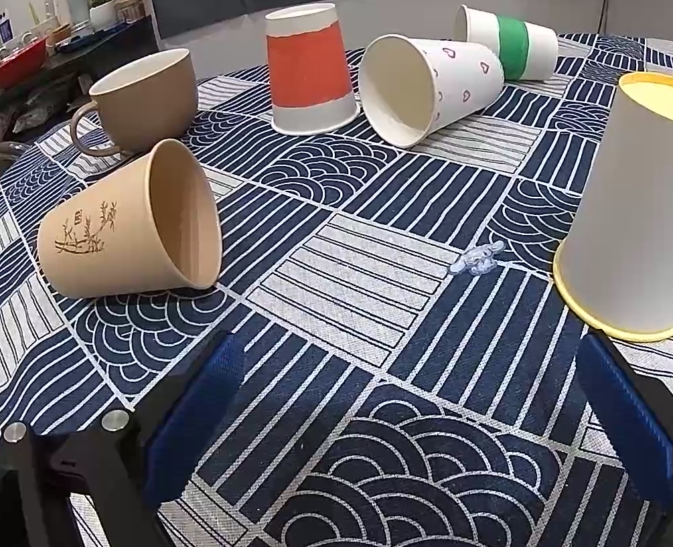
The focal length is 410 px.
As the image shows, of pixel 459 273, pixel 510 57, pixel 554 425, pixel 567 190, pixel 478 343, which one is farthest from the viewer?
pixel 510 57

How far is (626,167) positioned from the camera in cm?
10.8

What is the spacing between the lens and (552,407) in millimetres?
126

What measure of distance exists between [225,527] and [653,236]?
6.91 inches

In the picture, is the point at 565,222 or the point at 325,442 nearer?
the point at 325,442

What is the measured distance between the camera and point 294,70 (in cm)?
27.0

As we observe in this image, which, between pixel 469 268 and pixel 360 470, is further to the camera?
pixel 469 268

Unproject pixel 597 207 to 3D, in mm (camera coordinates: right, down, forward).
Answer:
(96, -23, 129)

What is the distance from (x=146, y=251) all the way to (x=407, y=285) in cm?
11.2

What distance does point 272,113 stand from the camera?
34.0cm

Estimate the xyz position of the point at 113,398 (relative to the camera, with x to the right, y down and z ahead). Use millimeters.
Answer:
(-100, 57, 159)

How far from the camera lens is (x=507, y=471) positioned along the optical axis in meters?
0.116

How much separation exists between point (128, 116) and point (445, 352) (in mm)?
297

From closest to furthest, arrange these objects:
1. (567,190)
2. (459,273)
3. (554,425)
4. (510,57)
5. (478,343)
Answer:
1. (554,425)
2. (478,343)
3. (459,273)
4. (567,190)
5. (510,57)

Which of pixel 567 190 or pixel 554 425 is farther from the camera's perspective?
pixel 567 190

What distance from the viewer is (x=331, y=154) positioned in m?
0.272

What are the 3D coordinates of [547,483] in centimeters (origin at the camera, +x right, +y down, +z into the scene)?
(6.4, 7.1, 10.8)

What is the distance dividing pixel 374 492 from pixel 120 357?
12.8cm

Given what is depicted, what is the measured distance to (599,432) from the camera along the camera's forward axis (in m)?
0.115

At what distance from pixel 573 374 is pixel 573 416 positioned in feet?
0.057

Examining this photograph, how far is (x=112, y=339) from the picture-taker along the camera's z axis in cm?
18.3

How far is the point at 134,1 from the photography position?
0.757 meters

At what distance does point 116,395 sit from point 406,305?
136 millimetres
